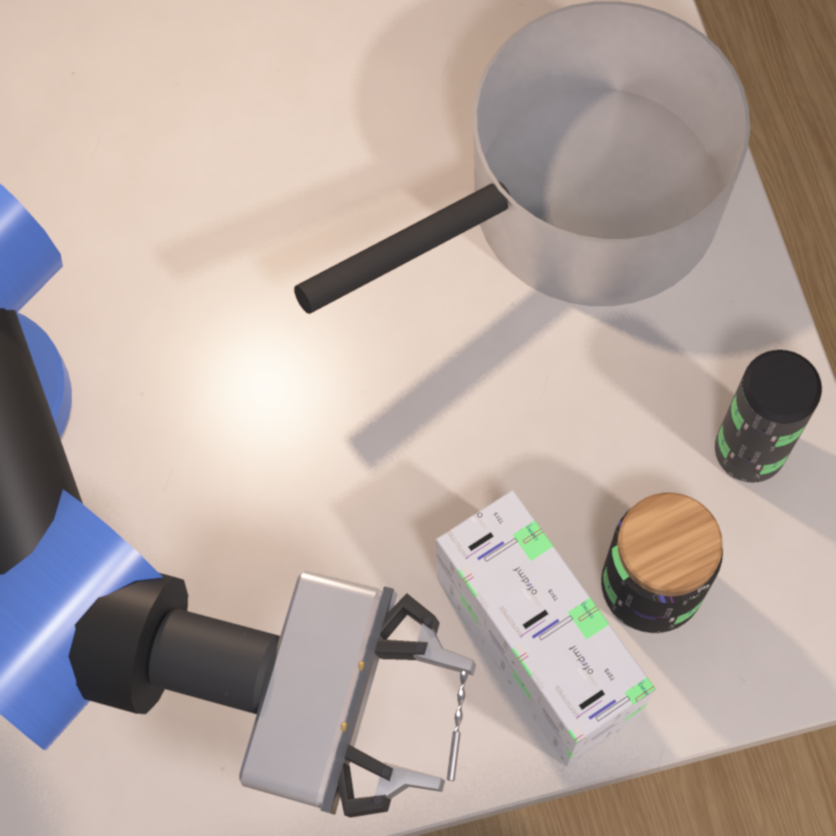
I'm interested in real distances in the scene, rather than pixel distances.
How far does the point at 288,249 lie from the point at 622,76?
0.298m

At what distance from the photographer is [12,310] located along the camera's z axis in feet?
3.102

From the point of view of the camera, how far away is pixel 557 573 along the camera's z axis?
1.117 m

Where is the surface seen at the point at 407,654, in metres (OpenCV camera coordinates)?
(-0.006, 0.128, 0.910)

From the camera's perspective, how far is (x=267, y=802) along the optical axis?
1.164m

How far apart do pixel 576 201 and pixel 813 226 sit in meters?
0.773

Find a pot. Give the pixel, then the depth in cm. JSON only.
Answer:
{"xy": [587, 160], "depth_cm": 133.0}

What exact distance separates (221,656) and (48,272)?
0.781 ft

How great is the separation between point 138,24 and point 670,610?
2.149ft

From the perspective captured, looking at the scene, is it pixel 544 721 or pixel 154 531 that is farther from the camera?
pixel 154 531

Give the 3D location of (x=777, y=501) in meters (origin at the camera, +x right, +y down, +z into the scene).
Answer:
(0.264, 0.061, 1.234)

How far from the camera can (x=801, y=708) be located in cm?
118.0

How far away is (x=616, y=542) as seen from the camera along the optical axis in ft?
3.692

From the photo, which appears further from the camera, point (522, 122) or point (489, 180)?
point (522, 122)

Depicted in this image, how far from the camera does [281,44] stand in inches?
54.19

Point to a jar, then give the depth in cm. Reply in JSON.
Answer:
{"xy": [661, 562], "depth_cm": 110.2}

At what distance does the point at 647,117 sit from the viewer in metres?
1.343

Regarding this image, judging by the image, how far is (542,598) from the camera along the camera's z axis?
111.1 cm

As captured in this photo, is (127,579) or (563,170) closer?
(127,579)
